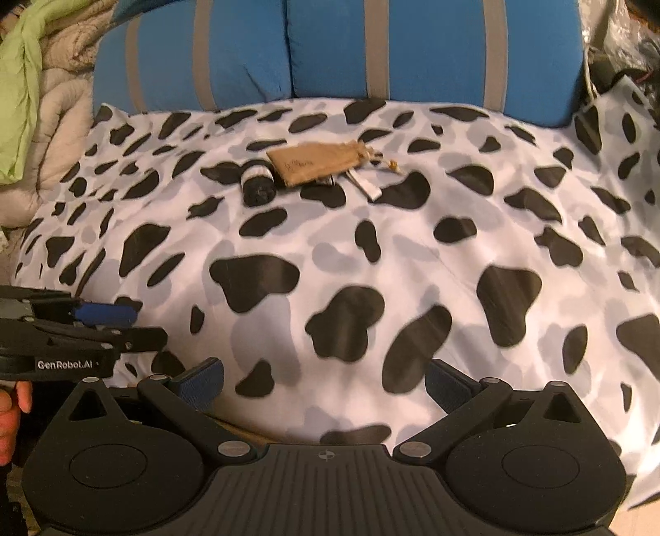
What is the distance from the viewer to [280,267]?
323 mm

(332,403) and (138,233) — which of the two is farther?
(138,233)

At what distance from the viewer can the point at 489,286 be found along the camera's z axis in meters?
0.263

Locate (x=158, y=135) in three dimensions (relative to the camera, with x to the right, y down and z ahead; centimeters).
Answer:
(-40.6, -36.7, 60.4)

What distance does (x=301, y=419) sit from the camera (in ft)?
0.836

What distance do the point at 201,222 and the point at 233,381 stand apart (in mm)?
216

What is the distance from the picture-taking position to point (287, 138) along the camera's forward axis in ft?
1.591

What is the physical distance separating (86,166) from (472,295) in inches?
33.75

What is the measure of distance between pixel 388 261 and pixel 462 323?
9.5 cm

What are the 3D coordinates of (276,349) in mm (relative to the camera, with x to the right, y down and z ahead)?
(-45, 57, 275)

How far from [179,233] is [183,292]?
10.0cm

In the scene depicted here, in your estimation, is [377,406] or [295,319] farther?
[295,319]

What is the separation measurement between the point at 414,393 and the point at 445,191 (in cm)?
23.8

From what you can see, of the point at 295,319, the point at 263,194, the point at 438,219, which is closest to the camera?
the point at 295,319

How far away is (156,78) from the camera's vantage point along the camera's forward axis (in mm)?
537

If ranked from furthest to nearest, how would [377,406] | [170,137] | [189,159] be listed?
[170,137], [189,159], [377,406]

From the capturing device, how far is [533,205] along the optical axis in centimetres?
31.6

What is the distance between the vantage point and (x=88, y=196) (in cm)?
50.4

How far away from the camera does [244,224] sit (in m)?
0.371

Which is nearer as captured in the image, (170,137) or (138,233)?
(138,233)

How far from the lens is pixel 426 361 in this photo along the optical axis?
0.804 ft

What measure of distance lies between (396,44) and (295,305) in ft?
1.623

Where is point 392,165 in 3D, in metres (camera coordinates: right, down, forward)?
(0.088, -0.161, 0.381)
